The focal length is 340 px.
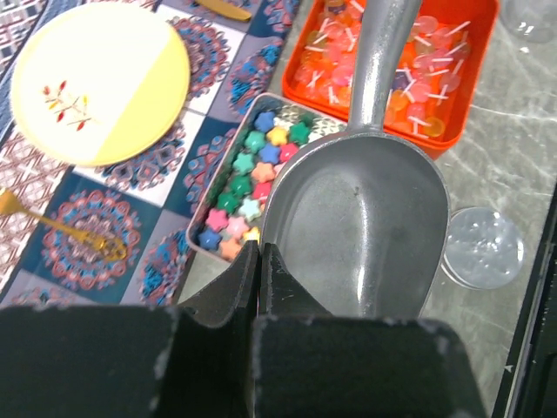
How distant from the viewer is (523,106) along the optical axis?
38.6cm

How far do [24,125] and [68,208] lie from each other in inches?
4.40

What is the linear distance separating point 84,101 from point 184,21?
0.154 m

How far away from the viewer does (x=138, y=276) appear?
14.06 inches

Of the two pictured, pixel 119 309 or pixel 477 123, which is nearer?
pixel 119 309

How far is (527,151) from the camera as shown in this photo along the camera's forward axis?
37.6 cm

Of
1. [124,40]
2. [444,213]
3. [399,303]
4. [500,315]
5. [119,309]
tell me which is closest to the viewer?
[119,309]

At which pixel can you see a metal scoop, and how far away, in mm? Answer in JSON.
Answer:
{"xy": [357, 226], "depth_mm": 174}

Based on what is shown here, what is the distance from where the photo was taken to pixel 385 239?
0.562 ft

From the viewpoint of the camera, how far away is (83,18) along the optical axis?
1.346 feet

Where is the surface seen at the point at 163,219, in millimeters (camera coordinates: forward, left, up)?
(369, 124, -9)

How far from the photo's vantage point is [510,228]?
0.349 meters

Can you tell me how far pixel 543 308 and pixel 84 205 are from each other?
496 millimetres

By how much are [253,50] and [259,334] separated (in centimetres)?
42.7

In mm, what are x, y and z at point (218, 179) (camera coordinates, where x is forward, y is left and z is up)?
(341, 59, 31)

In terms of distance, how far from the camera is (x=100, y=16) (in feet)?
1.346

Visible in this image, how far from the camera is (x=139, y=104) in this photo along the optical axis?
0.389 metres

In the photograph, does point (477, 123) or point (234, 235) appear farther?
point (477, 123)
